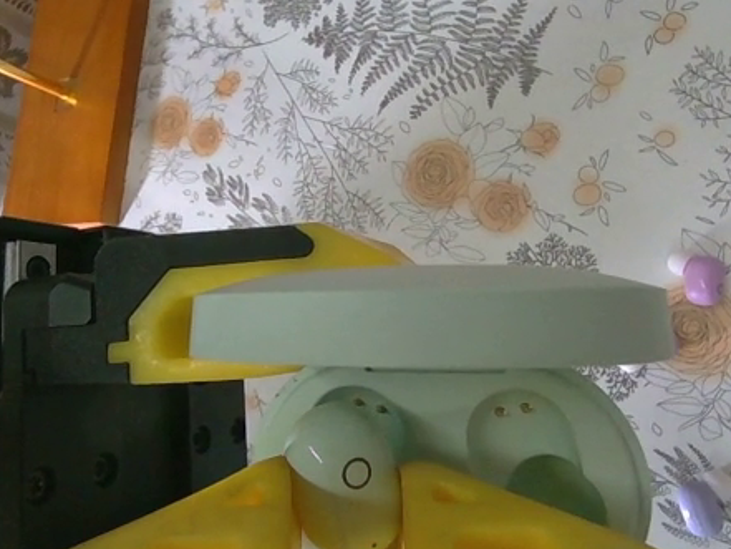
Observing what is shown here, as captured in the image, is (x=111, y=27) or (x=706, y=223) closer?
(x=706, y=223)

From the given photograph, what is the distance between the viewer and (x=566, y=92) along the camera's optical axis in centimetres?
33.0

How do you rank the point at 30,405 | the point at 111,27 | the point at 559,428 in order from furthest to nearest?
the point at 111,27, the point at 30,405, the point at 559,428

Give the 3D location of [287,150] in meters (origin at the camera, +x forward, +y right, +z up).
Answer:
(0.407, -0.050, 0.079)

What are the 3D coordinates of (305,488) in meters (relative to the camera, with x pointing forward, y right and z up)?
(0.085, -0.008, -0.028)

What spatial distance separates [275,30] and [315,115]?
75 millimetres

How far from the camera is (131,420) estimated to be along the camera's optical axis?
13.8 cm

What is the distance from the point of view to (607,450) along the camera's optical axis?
9.2cm

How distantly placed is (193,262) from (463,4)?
308mm

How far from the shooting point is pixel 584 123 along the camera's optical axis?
0.324m

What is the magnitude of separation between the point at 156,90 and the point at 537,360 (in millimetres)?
467

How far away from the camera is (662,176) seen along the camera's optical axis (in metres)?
0.304

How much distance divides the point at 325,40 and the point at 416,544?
0.383 metres

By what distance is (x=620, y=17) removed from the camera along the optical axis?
323 millimetres

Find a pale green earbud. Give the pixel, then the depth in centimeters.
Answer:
[343, 470], 8.4 centimeters

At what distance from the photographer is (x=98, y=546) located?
6.8cm

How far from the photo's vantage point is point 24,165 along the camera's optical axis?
507 mm

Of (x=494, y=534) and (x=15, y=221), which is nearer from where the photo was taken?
(x=494, y=534)
